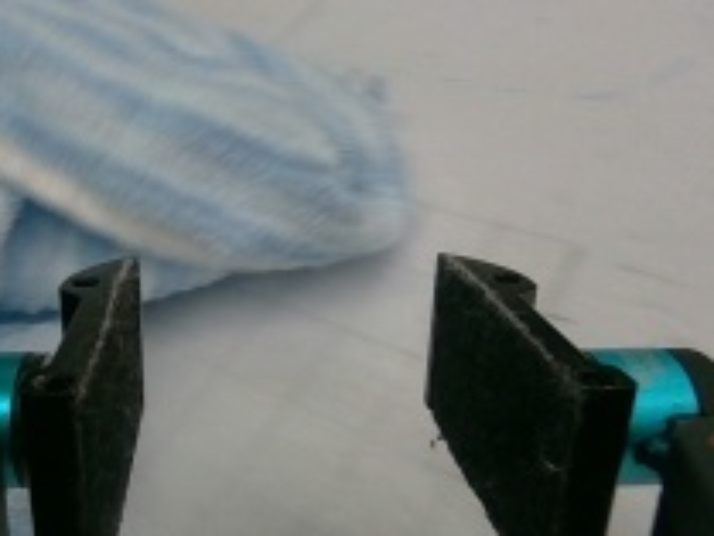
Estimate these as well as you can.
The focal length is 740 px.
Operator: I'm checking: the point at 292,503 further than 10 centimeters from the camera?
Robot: yep
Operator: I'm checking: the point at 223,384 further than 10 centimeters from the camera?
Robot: yep
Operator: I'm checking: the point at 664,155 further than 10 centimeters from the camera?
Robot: yep
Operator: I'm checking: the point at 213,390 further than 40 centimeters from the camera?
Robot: nope
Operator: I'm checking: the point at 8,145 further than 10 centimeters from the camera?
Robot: yep
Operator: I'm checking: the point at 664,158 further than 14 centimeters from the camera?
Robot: yep
